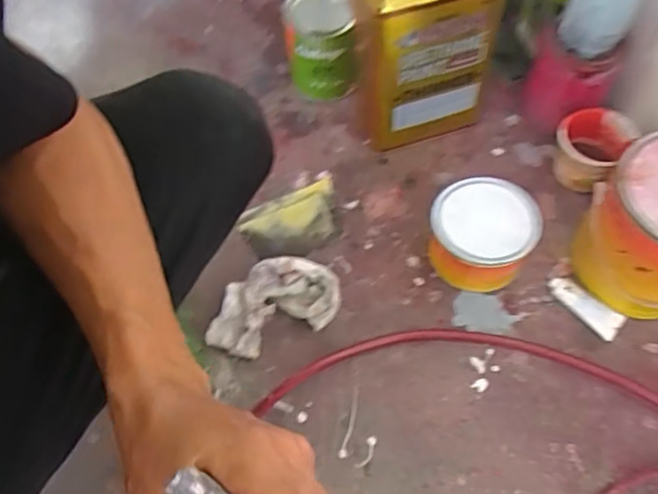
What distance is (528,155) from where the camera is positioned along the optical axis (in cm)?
86.0

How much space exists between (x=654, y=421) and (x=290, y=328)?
1.403ft

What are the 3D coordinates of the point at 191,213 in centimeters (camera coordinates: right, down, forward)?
(-10.4, -2.5, 45.5)

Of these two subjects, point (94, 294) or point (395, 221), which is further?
point (395, 221)

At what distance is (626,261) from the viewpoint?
648 mm

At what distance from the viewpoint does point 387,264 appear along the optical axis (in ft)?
2.57

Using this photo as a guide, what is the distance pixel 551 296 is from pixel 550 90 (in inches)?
11.09

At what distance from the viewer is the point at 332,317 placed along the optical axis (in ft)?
2.39

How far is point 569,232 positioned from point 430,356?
0.24 meters

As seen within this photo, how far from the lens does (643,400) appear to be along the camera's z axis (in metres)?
0.67

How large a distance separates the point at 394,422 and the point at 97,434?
341mm

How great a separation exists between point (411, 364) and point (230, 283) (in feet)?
0.81

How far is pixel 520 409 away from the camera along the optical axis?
2.239 feet

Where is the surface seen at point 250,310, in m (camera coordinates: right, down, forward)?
(-0.096, 0.078, 0.737)

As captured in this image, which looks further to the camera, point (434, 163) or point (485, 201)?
point (434, 163)

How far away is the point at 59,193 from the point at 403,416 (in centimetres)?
47.0

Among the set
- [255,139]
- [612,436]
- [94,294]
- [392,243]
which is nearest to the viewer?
[94,294]

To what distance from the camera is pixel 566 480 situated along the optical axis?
0.64m

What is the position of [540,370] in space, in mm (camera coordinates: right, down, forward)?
(247, 144, 698)

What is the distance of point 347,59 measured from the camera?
2.785 ft

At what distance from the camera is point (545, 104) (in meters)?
0.83

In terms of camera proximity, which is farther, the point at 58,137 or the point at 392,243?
the point at 392,243

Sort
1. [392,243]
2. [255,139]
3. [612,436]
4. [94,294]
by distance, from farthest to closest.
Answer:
[392,243]
[612,436]
[255,139]
[94,294]
